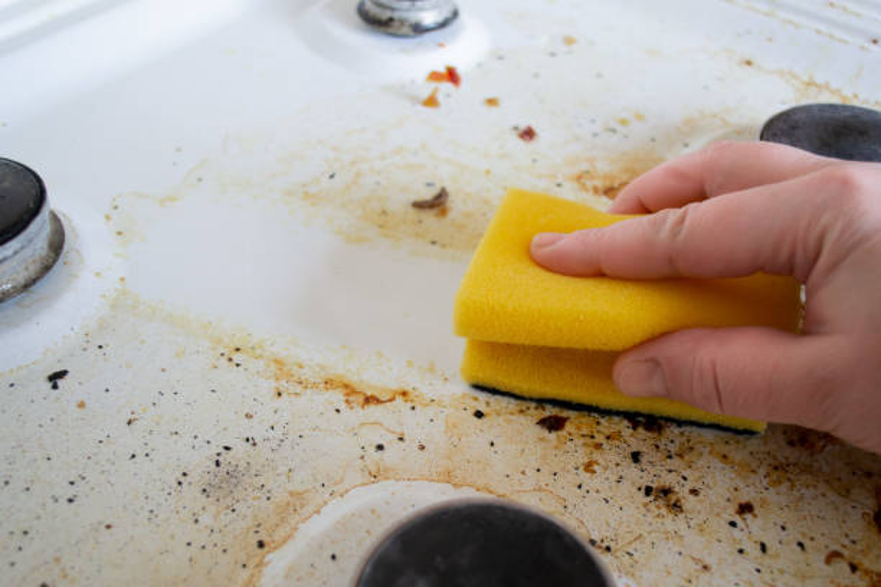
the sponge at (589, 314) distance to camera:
25.0 cm
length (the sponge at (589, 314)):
9.0 cm
